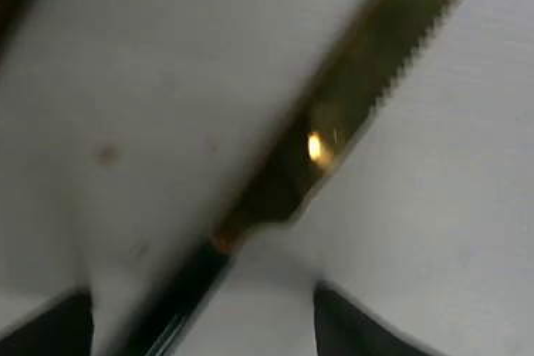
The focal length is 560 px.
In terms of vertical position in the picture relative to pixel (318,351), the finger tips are further up.
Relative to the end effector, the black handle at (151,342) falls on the left.
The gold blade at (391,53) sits 8 centimeters from the gripper's fingertips.
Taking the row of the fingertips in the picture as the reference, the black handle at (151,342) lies below it.
